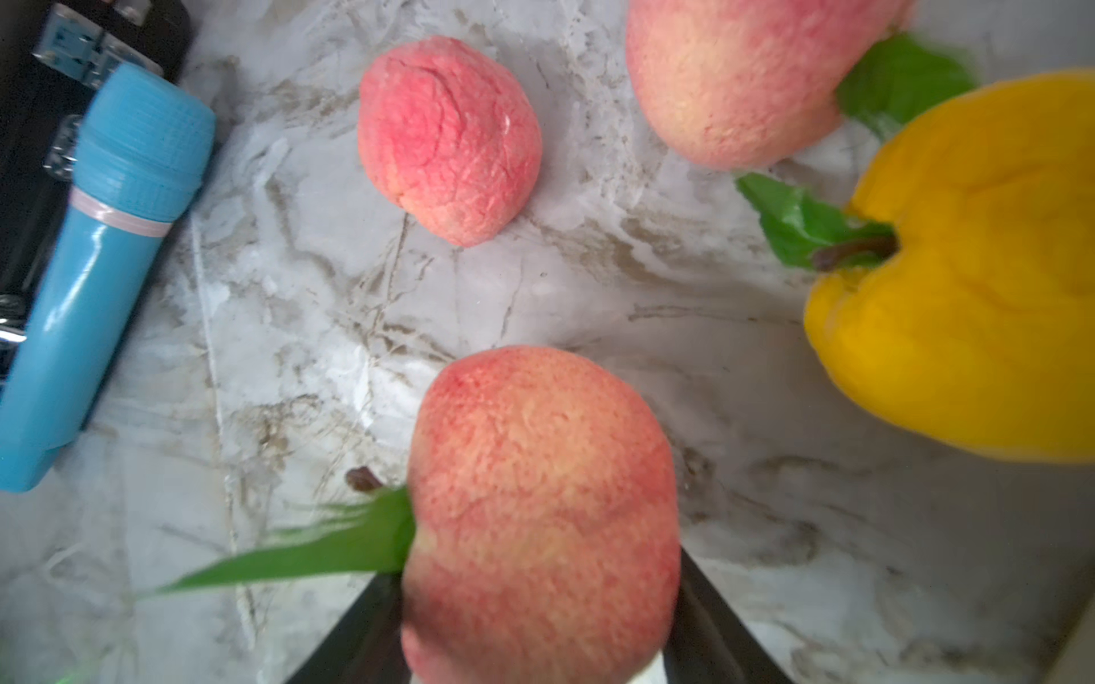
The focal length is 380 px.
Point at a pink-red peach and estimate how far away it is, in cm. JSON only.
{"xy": [542, 575], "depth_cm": 6.1}
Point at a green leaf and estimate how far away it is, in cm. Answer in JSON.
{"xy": [907, 77], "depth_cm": 8.9}
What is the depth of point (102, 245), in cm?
19.3
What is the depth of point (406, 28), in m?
0.18
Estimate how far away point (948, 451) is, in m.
0.11
